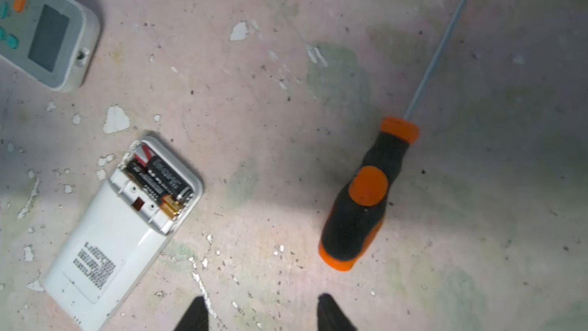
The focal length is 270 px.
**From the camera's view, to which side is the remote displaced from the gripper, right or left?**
left

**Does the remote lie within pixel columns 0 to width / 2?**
yes

